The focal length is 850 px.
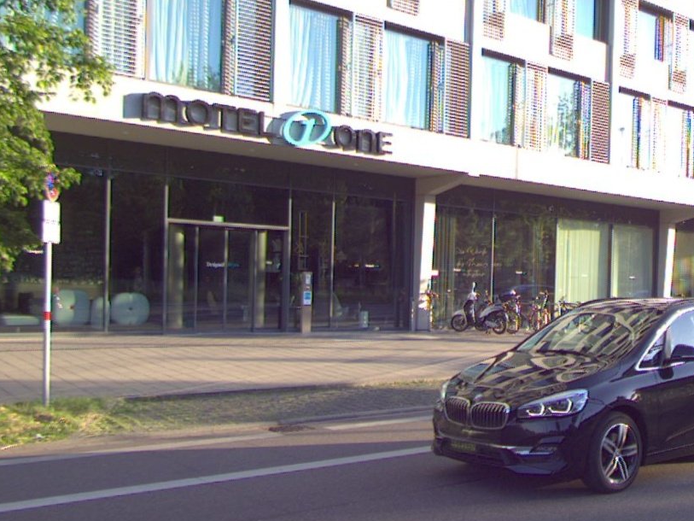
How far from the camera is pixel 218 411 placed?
36.1 feet

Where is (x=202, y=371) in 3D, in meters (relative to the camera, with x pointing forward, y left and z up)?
(13.78, 2.23, -1.70)

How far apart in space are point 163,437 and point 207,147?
12043 mm

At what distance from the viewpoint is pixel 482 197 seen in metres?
25.4

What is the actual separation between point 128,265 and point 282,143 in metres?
50.0

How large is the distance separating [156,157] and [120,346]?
16.1 feet

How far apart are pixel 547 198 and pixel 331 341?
10.9 metres

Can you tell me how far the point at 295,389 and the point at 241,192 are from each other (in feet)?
151

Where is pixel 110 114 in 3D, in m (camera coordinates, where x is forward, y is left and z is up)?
(17.15, 4.44, 2.67)

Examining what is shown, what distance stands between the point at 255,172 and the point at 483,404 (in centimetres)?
1504

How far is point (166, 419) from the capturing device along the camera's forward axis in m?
10.3

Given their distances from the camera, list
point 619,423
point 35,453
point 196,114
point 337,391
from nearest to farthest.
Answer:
point 619,423 < point 35,453 < point 337,391 < point 196,114

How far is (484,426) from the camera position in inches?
275

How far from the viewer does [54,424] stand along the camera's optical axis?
9.76 meters

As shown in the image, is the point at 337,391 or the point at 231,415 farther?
the point at 337,391

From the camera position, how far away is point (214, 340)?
18.5 m

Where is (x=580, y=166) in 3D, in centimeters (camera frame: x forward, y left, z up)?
(2448, -691, 269)

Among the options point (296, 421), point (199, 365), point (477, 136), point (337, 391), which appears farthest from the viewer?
point (477, 136)

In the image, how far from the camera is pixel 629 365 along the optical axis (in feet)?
22.5

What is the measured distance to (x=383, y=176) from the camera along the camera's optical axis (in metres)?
23.4

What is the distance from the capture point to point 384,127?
20.6 metres

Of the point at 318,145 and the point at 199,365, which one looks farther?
the point at 318,145

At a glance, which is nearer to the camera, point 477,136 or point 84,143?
point 84,143
